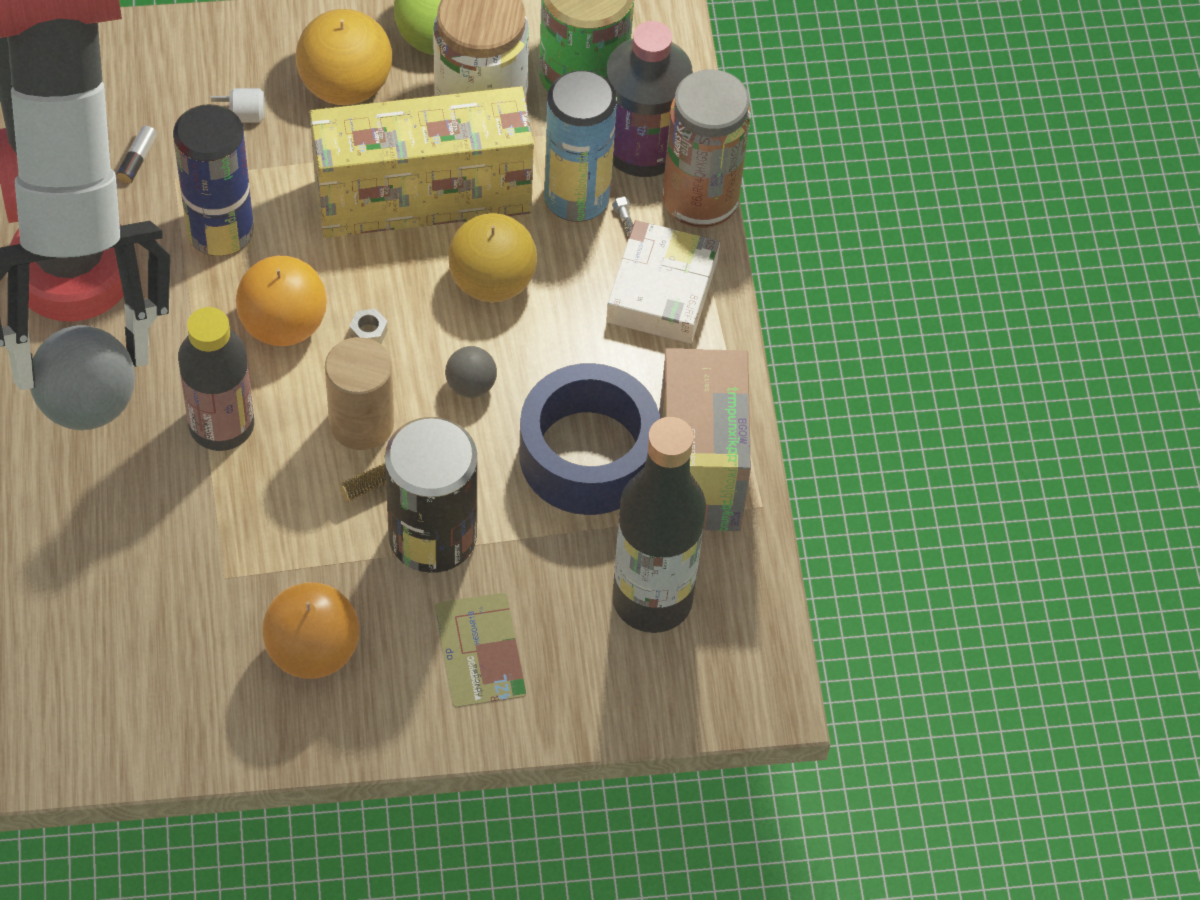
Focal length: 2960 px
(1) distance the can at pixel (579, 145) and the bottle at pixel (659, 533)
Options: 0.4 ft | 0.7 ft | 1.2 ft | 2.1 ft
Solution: 1.2 ft
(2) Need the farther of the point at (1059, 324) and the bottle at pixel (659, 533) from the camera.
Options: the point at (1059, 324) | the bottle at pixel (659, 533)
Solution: the point at (1059, 324)
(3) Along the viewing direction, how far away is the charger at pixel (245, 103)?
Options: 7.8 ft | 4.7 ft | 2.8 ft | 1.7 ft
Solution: 7.8 ft
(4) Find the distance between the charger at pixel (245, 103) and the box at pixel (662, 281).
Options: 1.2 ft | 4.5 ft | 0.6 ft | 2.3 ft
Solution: 1.2 ft
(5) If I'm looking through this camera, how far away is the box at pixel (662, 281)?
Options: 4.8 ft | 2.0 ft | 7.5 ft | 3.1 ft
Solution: 7.5 ft
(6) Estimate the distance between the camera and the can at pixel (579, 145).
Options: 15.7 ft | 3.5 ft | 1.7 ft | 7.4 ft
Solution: 7.4 ft
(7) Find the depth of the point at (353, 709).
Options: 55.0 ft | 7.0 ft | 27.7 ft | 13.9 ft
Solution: 7.0 ft
